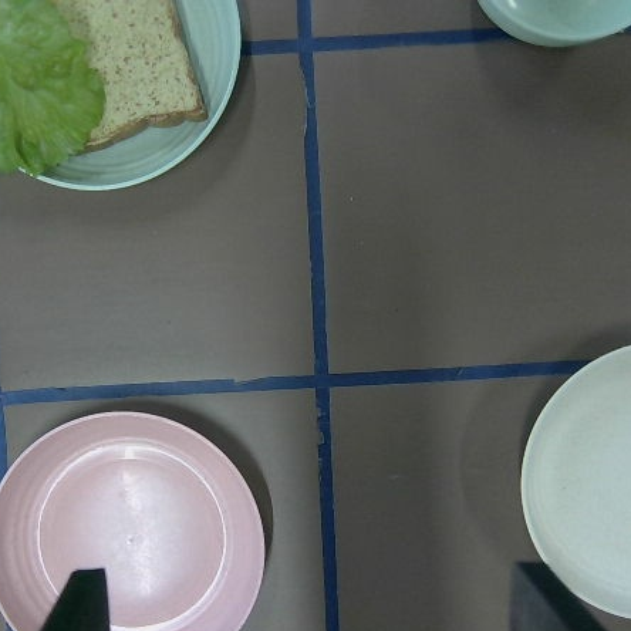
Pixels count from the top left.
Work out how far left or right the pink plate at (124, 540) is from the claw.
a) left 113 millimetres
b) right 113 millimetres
a) left 113 millimetres
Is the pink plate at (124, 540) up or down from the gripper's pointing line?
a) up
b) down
b) down
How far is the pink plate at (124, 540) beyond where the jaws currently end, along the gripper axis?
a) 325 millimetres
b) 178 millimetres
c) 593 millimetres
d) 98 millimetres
a) 325 millimetres
